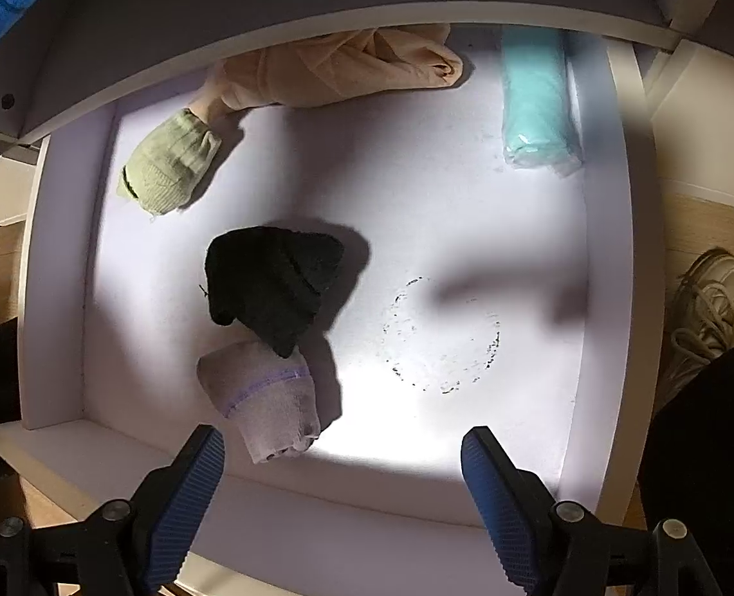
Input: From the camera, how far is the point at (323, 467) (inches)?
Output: 9.7
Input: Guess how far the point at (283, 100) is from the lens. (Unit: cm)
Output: 23.9
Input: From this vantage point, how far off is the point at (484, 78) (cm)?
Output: 22.7
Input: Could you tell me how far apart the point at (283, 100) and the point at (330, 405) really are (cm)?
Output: 20.5
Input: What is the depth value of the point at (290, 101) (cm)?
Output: 24.2
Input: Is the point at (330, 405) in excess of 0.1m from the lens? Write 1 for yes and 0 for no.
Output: 1
